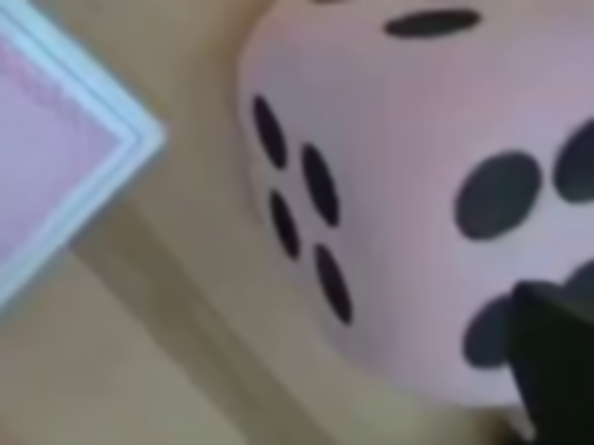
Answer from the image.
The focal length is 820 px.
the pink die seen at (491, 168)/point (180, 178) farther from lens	Point (180, 178).
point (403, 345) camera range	0.164 m.
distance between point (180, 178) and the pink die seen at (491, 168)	0.090 m.
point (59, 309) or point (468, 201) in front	Point (468, 201).
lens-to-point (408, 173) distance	0.143 m.
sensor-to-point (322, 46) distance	0.162 m.
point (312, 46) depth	0.164 m.
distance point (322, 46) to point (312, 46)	0.003 m.
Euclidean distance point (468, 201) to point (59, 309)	0.116 m.
